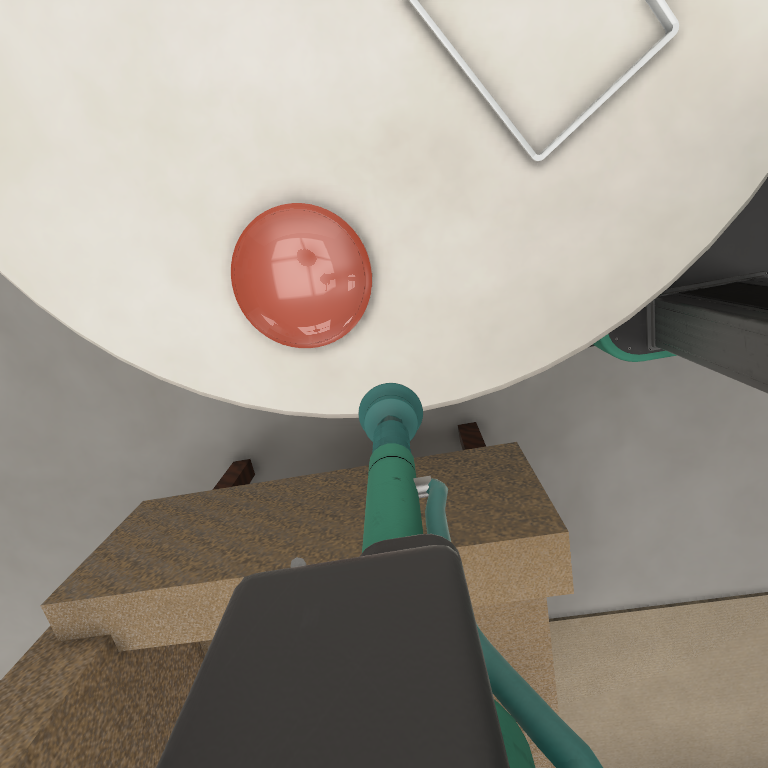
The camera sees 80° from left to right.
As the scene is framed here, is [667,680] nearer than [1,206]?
No

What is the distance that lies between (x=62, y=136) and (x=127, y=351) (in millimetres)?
276

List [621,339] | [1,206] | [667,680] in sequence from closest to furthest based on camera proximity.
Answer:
1. [1,206]
2. [621,339]
3. [667,680]

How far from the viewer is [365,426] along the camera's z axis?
0.218 metres

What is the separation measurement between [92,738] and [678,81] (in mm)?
1239

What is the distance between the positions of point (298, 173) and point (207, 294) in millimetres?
201

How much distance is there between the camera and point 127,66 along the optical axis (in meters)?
0.538

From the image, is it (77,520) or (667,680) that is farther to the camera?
(667,680)

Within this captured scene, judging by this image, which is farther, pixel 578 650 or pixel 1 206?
pixel 578 650

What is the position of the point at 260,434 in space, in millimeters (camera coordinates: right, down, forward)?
(-408, 167, 1498)

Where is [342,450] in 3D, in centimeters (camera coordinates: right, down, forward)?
(-13.8, 22.1, 150.5)

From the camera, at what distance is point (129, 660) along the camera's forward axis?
833 millimetres

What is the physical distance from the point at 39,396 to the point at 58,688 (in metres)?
1.082

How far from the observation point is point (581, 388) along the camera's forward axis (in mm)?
1413

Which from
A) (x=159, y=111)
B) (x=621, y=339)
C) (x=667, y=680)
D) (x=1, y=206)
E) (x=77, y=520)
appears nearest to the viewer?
(x=159, y=111)

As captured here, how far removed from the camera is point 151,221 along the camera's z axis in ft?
1.939

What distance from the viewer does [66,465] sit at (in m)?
1.558

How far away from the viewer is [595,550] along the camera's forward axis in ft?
5.216

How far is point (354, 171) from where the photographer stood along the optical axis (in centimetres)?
56.5

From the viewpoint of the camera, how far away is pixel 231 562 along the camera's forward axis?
79.7cm

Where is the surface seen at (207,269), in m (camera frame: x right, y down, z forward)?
(-0.236, -0.153, 0.607)

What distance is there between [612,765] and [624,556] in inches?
40.51

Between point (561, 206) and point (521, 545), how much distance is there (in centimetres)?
50.0
